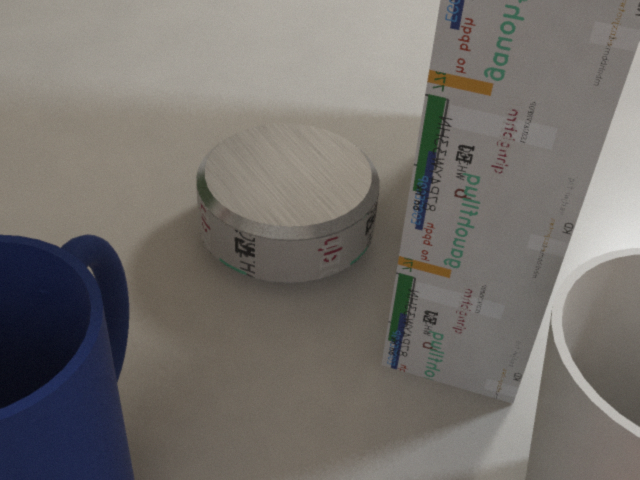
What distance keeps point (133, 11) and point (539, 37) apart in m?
0.389

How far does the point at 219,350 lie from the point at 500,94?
0.165m

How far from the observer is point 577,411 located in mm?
229

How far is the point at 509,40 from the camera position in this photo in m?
0.236

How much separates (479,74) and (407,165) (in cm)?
20.3

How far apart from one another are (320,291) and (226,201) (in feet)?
0.193

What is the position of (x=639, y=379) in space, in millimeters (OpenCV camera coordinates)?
(113, 49, 294)

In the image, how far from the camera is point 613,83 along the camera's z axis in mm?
234

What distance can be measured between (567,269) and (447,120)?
0.165 metres

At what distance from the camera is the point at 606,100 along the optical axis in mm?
238

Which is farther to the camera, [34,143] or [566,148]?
[34,143]

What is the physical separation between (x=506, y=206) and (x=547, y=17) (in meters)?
0.067

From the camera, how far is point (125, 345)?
29.8cm

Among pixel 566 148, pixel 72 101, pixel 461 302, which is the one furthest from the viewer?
pixel 72 101

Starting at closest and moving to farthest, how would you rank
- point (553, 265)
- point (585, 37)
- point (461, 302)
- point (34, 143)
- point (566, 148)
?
point (585, 37) → point (566, 148) → point (553, 265) → point (461, 302) → point (34, 143)

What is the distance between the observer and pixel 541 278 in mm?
288

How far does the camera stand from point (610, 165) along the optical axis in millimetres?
458

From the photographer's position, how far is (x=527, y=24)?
231 mm

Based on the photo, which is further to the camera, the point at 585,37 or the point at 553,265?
the point at 553,265

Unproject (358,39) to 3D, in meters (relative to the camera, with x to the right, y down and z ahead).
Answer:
(0.025, -0.132, 0.547)

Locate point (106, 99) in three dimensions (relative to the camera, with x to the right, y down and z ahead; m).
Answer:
(-0.124, -0.081, 0.480)

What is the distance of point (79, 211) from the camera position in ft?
1.335

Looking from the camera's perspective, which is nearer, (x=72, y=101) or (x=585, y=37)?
(x=585, y=37)
